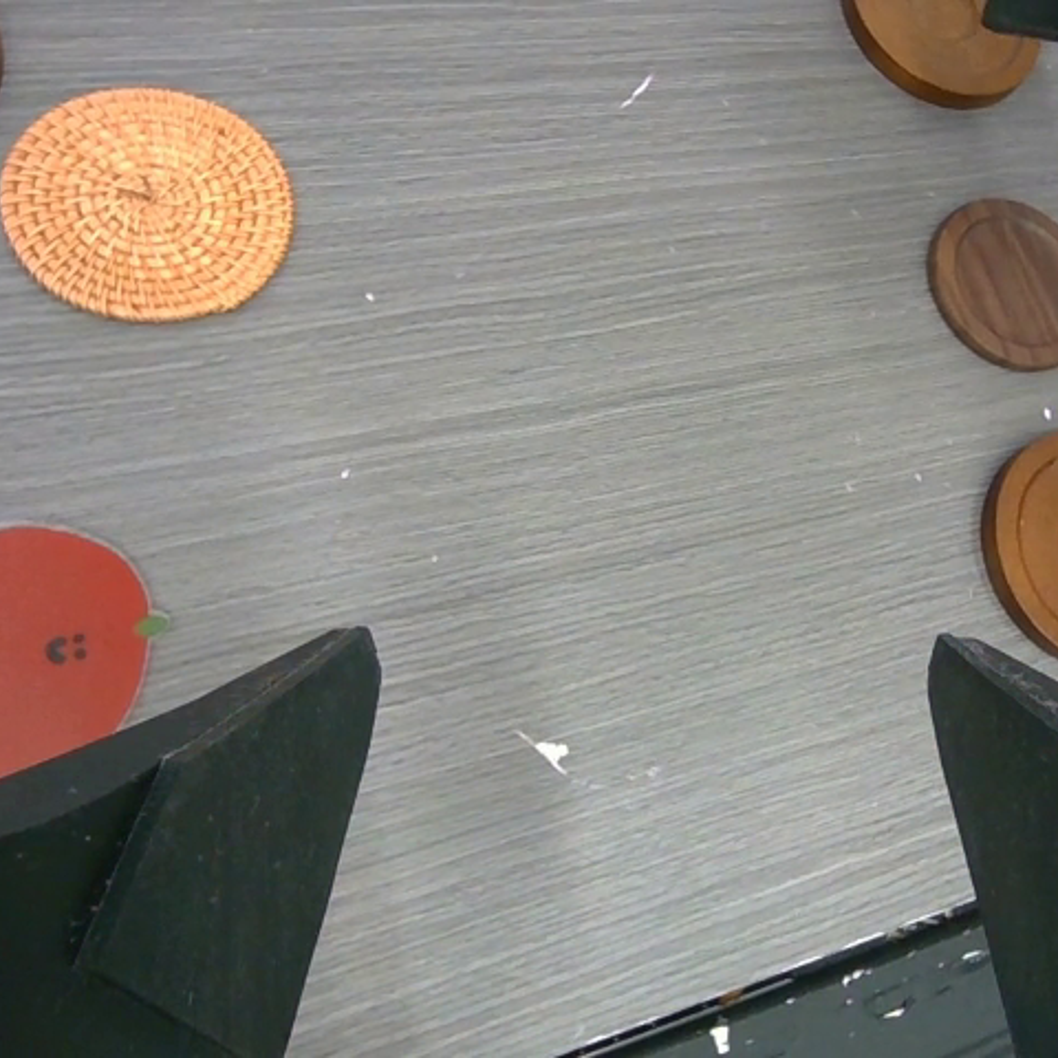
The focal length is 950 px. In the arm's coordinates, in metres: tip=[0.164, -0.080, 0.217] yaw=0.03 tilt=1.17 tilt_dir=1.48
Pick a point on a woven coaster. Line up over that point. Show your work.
Woven coaster: pixel (144, 188)
Where the gripper would land: (503, 738)
Offset right in the image: about -0.143 m
Offset up in the image: about 0.197 m
Image right, in the arm's axes = (cos(yaw), sin(yaw)) = (cos(0.03), sin(0.03)) = (1.000, 0.030)
Image up, in the arm's axes = (-sin(yaw), cos(yaw)) = (-0.030, 1.000)
Move = offset right * image right + offset up * image up = -0.143 * (1.000, 0.030) + 0.197 * (-0.030, 1.000) = (-0.149, 0.193) m
Target = tip + move = (0.164, -0.080) + (-0.149, 0.193) = (0.015, 0.113) m
Distance to move = sqrt((-0.149)^2 + 0.193^2) = 0.244 m
Lined up before moving (within 0.02 m)? 0.244 >= 0.02, so no
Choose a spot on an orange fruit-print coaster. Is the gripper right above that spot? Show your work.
Orange fruit-print coaster: pixel (23, 622)
Where the gripper would land: (503, 738)
Offset right in the image: about -0.159 m
Offset up in the image: about 0.035 m
Image right, in the arm's axes = (cos(yaw), sin(yaw)) = (cos(0.03), sin(0.03)) = (1.000, 0.030)
Image up, in the arm's axes = (-sin(yaw), cos(yaw)) = (-0.030, 1.000)
Move = offset right * image right + offset up * image up = -0.159 * (1.000, 0.030) + 0.035 * (-0.030, 1.000) = (-0.160, 0.030) m
Target = tip + move = (0.164, -0.080) + (-0.160, 0.030) = (0.004, -0.050) m
Distance to move = sqrt((-0.160)^2 + 0.030^2) = 0.163 m
Lined up (within 0.02 m)? 0.163 >= 0.02, so no
